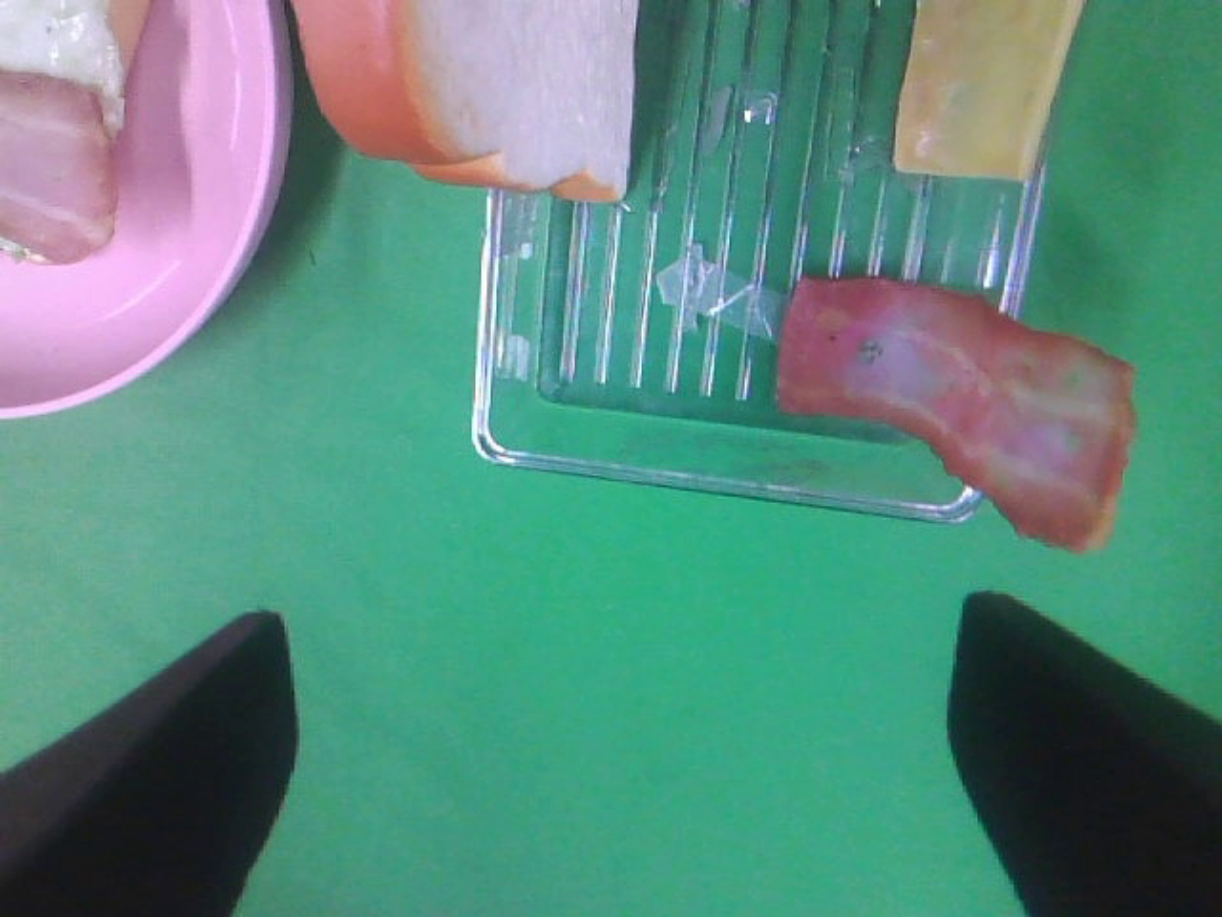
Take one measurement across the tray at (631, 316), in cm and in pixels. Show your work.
Real span ≈ 15.9 cm
Opposite edges: (487, 204), (1025, 274)
Apparent span = √((1025 − 487)² + (274 − 204)²) = 543 px
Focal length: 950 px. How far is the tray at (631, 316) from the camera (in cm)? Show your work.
Depth = focal length × real span ÷ apparent span = 950 × 15.9 ÷ 543 = 27.8 cm
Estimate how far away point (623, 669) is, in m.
0.325
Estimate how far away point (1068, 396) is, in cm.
20.8
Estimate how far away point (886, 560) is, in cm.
30.5
